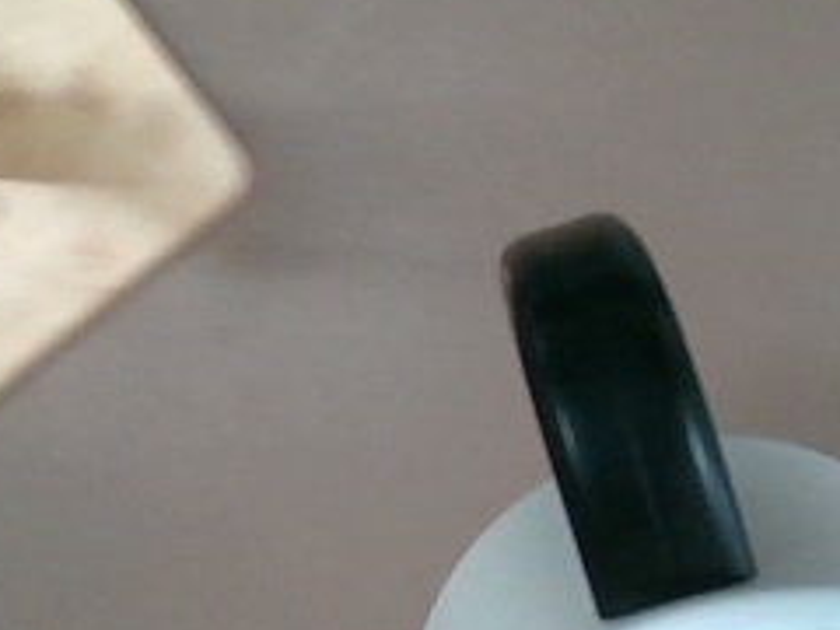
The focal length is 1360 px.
> I'd like to know the width of the black handle. (Unit: inches) Tell me briefly.
roughly 0.6 in
> Report the longest visible dimension of the black handle. (Unit: inches) Tell me briefly.
It measures roughly 1.4 in.
> The black handle — depth? (Unit: inches) Tell me briefly.
Its depth is about 4.8 in.
